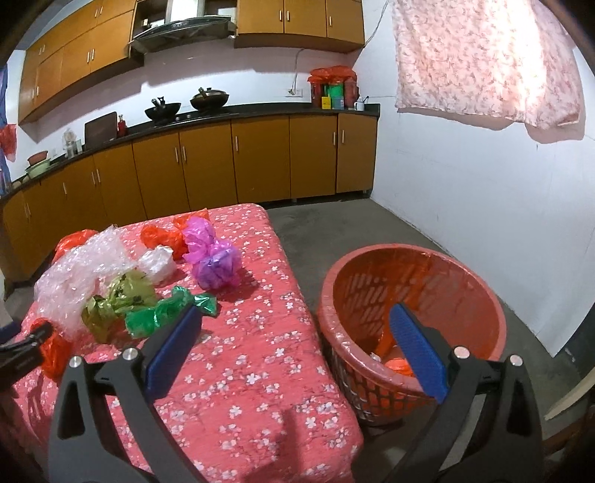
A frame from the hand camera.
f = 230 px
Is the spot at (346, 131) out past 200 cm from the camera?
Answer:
no
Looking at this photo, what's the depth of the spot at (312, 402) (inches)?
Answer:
6.4 in
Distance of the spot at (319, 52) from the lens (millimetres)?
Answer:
1652 mm
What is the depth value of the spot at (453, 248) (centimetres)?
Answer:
115.3 cm
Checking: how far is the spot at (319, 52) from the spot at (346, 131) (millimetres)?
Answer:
1014 mm
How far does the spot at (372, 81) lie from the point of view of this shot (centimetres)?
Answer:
151.0 cm
